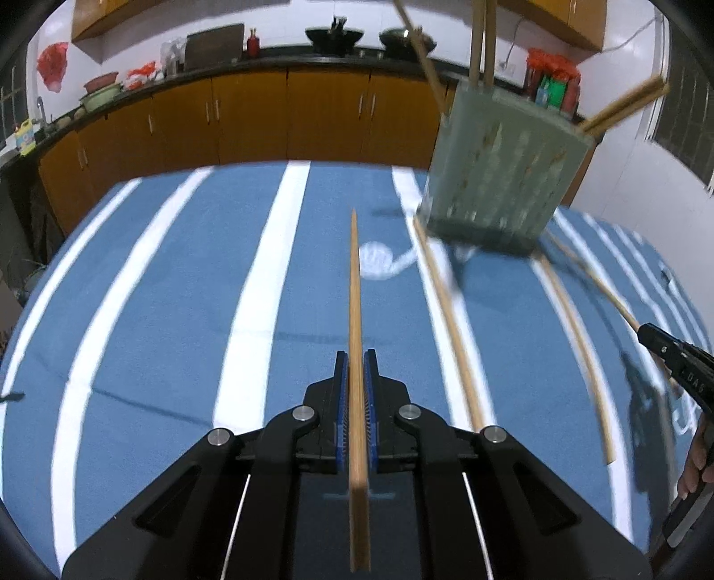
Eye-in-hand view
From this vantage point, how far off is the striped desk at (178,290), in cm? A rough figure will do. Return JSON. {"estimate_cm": 18}
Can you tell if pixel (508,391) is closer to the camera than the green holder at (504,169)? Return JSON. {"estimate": true}
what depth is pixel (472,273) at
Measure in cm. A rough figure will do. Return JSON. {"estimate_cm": 22}
